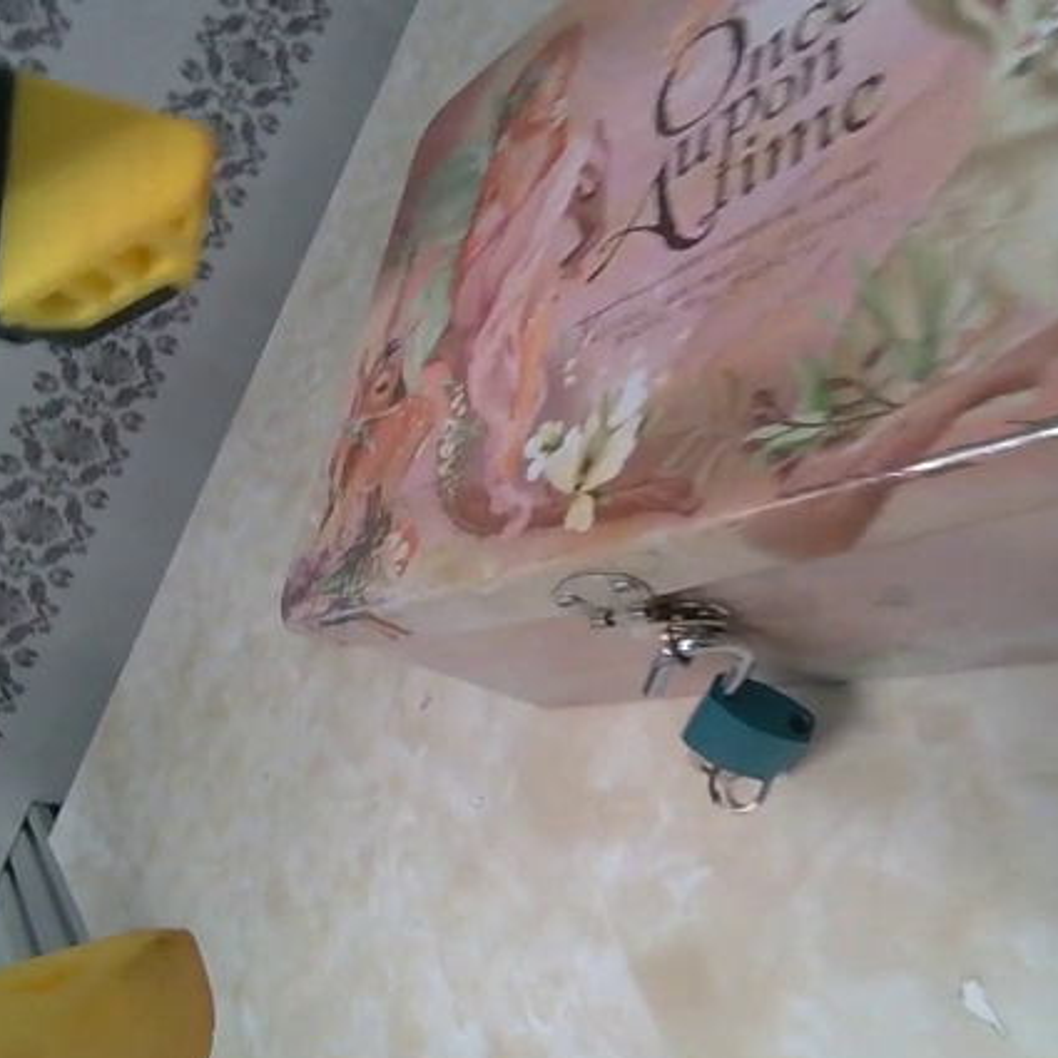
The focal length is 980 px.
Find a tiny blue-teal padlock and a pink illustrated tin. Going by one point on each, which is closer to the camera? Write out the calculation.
Tiny blue-teal padlock: pixel (748, 733), depth ~ 21.4 cm
Pink illustrated tin: pixel (924, 334), depth ~ 13.5 cm
Depths: 13.5 < 21.4
Closer to the camera: pink illustrated tin
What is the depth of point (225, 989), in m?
0.39
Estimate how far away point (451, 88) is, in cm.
57.4
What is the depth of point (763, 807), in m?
0.23
